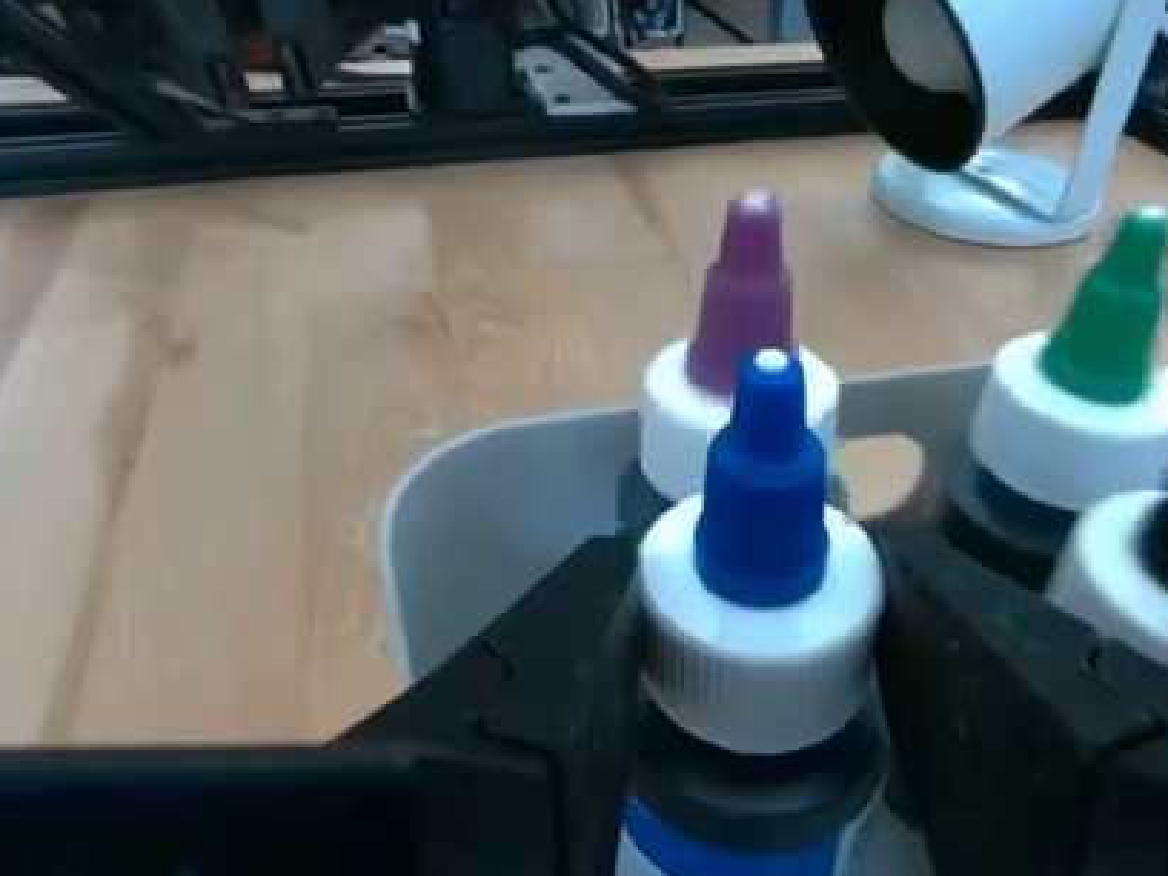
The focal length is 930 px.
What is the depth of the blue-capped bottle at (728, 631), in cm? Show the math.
Physical size ≈ 2.2 cm
Opposite edges: (648, 626), (871, 641)
Apparent size = √((871 − 648)² + (641 − 626)²) = 224 px
Distance from the camera = focal length × physical size / apparent size = 930 × 2.2 / 224 = 9.1 cm
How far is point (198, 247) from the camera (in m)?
0.375
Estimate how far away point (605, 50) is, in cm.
46.8
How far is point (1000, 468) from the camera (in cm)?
13.2
